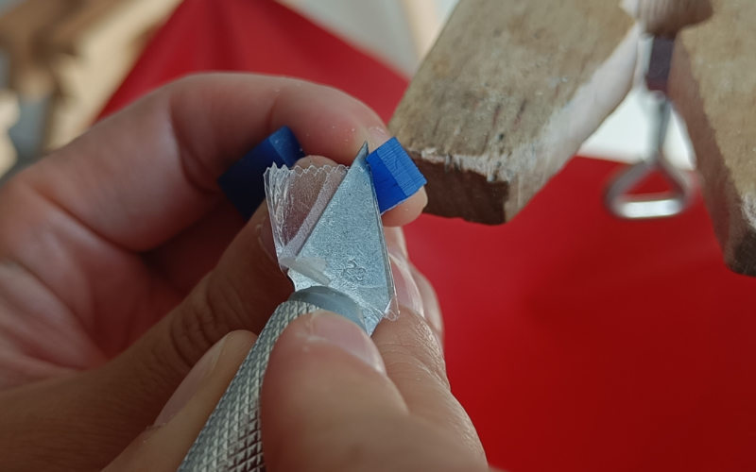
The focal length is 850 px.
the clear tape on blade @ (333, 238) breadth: 12 mm
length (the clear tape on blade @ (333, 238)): 20 mm
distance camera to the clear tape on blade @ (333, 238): 92 mm
